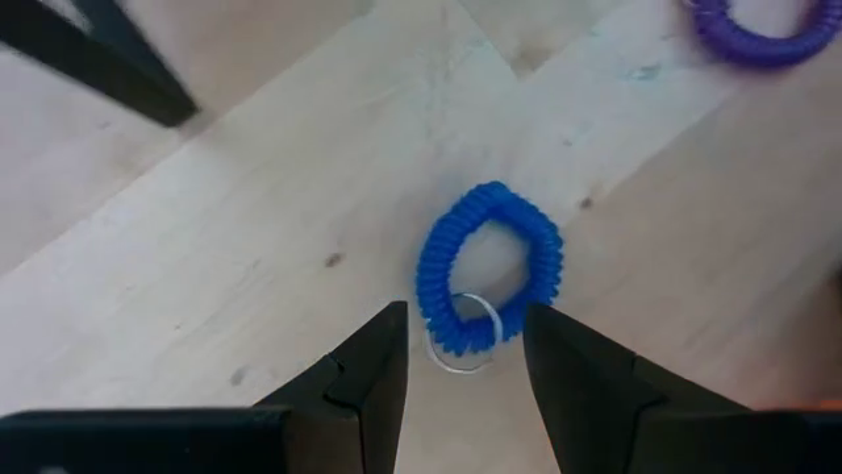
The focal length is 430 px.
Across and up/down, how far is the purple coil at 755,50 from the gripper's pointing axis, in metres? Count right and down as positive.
[+0.097, -0.067]
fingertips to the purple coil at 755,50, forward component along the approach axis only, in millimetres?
53
